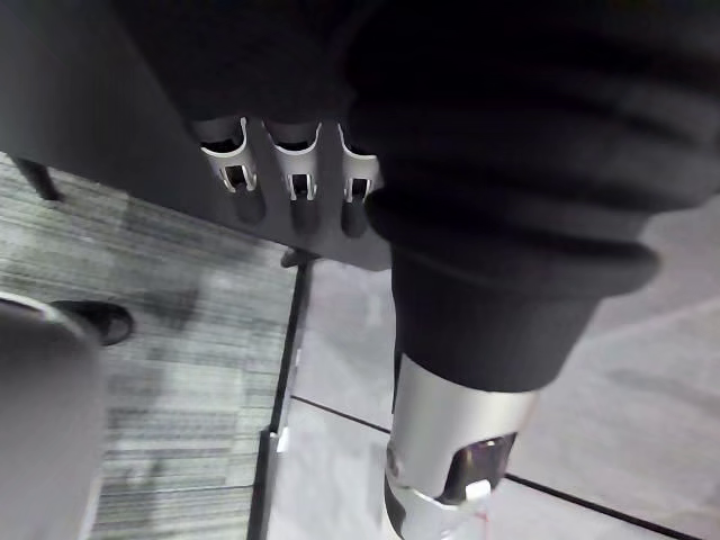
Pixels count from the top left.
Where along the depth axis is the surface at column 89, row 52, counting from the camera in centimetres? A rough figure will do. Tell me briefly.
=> 19 centimeters from the camera.
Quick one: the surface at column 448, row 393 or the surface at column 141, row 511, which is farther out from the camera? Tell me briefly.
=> That's the surface at column 141, row 511.
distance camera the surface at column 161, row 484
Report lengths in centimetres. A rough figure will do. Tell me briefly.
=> About 57 centimeters.
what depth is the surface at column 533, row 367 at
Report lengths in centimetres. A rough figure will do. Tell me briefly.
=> It's about 7 centimeters away.
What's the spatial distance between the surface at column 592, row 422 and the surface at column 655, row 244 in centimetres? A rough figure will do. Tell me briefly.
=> Around 15 centimeters.
